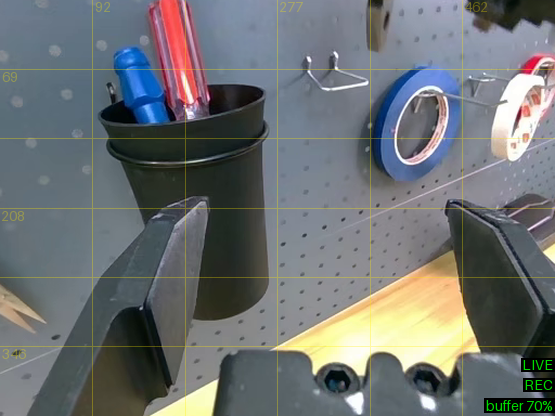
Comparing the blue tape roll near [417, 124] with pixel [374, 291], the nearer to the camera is the blue tape roll near [417, 124].
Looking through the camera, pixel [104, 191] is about 0.285 m away.
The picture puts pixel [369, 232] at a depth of 0.466 m.
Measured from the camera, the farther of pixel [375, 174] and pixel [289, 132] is pixel [375, 174].
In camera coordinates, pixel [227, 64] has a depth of 0.290 m.
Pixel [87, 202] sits 0.282 m from the camera.
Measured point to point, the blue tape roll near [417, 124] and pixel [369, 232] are 0.126 m apart.
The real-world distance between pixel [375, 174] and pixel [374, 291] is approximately 0.170 m.
